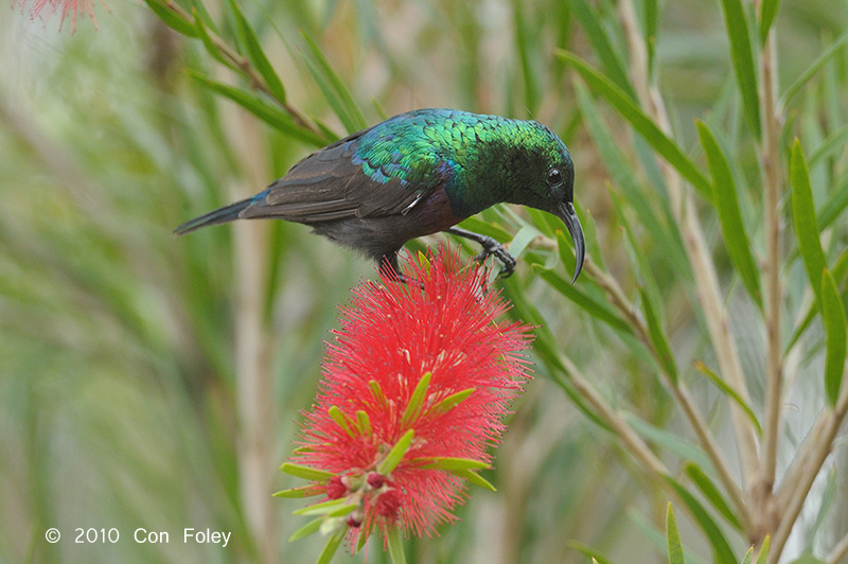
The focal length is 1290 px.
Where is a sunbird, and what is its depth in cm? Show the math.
Position in the image: (419, 184)
Endpoints: (177, 229), (571, 165)
Size in pixels = √((571 - 177)² + (229 - 165)²) = 399 px
True size ≈ 11.5 cm
Distance from the camera = focal length × true size / size in pixels = 1290 × 11.5 / 399 = 37.2 cm
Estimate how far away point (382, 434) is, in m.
0.285
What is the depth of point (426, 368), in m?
0.299
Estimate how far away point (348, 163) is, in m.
0.380
